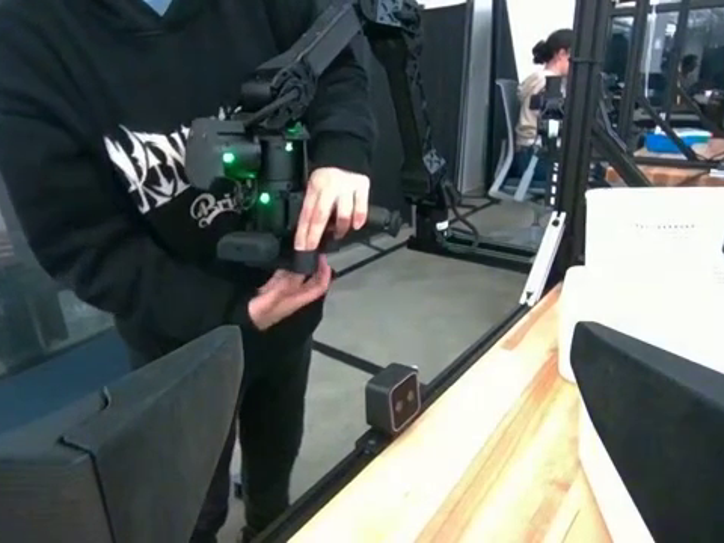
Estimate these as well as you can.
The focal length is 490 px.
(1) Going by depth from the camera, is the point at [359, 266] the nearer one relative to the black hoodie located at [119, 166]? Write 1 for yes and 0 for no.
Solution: 0
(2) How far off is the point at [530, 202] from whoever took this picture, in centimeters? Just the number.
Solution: 278.0
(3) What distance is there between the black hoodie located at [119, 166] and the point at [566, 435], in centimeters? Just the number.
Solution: 48.0
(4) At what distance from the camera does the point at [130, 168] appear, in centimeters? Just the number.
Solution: 47.8
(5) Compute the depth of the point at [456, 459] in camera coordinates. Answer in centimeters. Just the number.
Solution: 40.9
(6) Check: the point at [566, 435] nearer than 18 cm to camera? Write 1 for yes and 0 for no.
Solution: 0
